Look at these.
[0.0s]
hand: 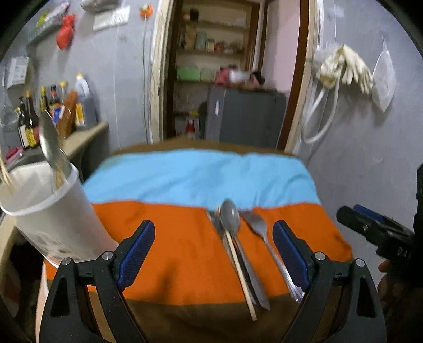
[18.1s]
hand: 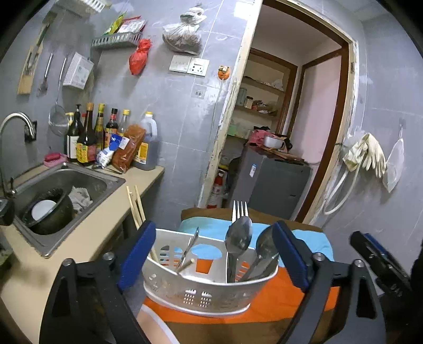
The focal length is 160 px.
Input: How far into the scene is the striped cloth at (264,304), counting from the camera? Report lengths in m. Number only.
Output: 0.231
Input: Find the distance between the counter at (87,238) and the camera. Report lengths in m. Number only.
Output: 0.259
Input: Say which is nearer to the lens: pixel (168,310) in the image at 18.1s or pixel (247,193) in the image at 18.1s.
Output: pixel (168,310) in the image at 18.1s
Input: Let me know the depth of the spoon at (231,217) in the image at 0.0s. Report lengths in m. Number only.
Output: 0.231
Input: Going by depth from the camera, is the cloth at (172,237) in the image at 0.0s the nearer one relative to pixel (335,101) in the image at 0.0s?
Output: yes
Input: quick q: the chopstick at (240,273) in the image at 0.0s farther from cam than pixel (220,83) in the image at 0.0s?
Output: no
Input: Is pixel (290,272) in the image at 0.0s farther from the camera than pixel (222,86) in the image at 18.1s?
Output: no
